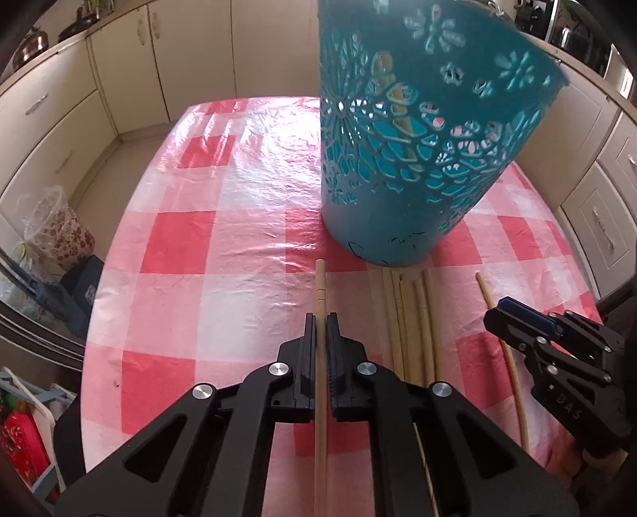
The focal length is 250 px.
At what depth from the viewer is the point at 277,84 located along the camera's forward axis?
0.84m

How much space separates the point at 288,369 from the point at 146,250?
146 mm

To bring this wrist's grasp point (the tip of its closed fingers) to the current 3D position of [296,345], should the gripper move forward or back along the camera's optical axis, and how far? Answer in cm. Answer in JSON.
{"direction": "back", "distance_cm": 3.7}

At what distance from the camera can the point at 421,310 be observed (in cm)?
15.0

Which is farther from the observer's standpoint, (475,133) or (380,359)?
(380,359)

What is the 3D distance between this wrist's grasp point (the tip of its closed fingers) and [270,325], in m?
0.03

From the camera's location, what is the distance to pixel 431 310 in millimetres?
151

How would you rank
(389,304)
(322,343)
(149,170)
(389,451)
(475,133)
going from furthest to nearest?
(149,170), (389,304), (322,343), (475,133), (389,451)

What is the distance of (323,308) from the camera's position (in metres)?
0.14

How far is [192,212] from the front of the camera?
17.4cm

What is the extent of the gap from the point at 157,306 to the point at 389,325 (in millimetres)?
149

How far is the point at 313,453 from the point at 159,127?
4.587 feet

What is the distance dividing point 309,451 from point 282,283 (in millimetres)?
103

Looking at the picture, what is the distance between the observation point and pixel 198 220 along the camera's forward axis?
17.1cm

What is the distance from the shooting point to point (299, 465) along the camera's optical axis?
9.5 centimetres

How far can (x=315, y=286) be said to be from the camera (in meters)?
0.15

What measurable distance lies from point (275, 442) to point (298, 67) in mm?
1114

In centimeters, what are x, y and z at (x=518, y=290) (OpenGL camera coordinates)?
(18.2, -2.9, -16.4)

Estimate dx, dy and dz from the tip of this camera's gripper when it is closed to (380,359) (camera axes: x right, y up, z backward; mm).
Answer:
(37, -24, -1)

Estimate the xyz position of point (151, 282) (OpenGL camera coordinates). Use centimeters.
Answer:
(-11.2, -1.7, -14.0)

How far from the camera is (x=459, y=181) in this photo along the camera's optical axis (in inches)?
3.60

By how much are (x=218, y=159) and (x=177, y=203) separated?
0.06 metres

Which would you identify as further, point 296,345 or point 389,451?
point 296,345

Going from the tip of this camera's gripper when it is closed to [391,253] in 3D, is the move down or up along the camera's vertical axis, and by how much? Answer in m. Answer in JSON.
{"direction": "up", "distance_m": 0.038}

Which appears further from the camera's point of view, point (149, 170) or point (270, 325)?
point (149, 170)

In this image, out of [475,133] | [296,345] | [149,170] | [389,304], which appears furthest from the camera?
[149,170]

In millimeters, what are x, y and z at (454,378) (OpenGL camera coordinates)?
(89, -78, -126)
